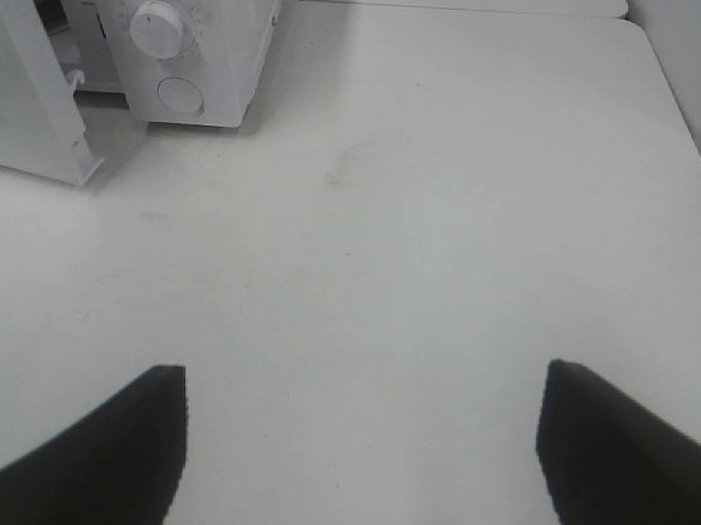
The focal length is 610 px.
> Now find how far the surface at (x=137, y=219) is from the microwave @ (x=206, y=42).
144 millimeters.
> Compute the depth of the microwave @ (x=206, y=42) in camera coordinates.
456 millimeters.
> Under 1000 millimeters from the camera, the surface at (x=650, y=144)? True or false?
True.
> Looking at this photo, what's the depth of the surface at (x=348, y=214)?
480 millimeters.
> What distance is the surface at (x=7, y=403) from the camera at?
380 millimeters.
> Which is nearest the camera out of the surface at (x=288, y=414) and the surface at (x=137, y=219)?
The surface at (x=288, y=414).
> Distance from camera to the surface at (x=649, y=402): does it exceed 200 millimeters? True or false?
True.
